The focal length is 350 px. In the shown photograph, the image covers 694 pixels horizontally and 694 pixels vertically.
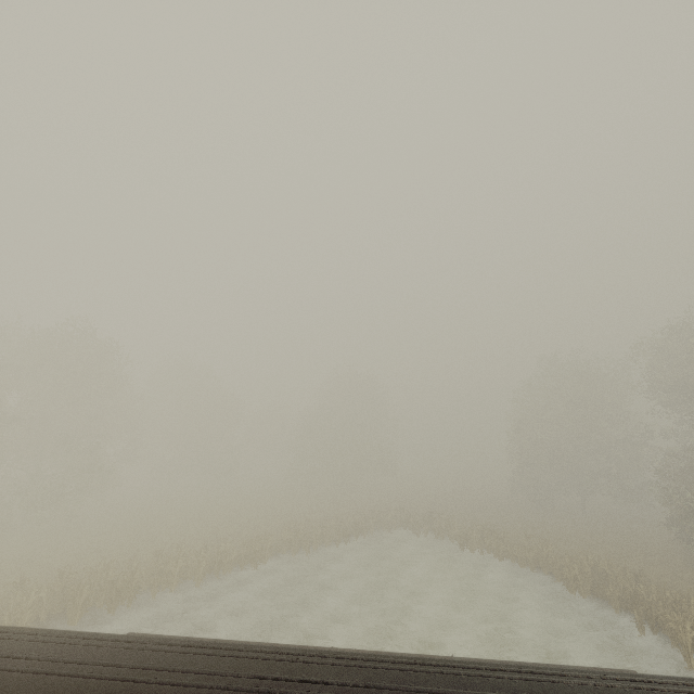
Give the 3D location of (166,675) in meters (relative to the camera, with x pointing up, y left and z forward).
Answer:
(-4.04, 2.22, 4.27)

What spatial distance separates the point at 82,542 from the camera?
25156mm

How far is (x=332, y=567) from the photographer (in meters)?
23.4

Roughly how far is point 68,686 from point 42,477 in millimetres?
34305

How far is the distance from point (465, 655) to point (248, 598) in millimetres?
11164

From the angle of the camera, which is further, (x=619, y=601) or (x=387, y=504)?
(x=387, y=504)

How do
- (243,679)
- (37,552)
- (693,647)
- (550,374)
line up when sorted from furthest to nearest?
1. (550,374)
2. (37,552)
3. (693,647)
4. (243,679)

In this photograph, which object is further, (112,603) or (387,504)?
(387,504)

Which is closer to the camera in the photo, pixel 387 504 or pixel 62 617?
pixel 62 617

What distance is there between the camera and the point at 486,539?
26609 millimetres

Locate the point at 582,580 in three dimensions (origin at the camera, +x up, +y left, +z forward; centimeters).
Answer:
(-1326, -1338, 1969)

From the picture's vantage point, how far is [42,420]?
29.5 m

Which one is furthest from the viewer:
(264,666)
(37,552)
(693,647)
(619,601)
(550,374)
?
(550,374)

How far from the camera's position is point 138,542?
85.4 ft

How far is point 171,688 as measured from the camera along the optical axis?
13.2 ft

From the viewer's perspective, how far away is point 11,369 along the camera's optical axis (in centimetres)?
2895

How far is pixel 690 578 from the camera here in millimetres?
21453
